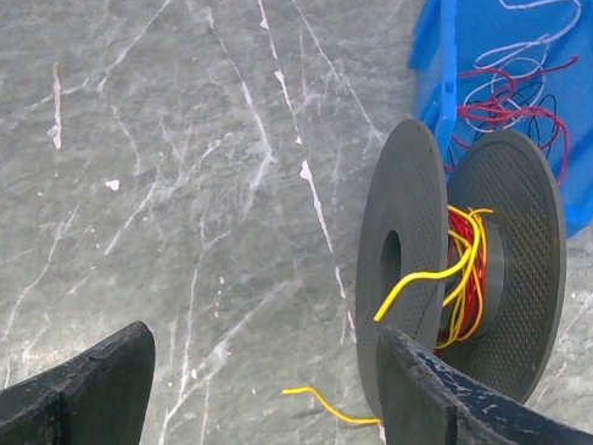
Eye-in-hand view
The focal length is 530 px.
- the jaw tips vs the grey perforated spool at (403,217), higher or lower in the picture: lower
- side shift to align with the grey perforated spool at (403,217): 3.1 in right
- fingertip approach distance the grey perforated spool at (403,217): 6.1 in
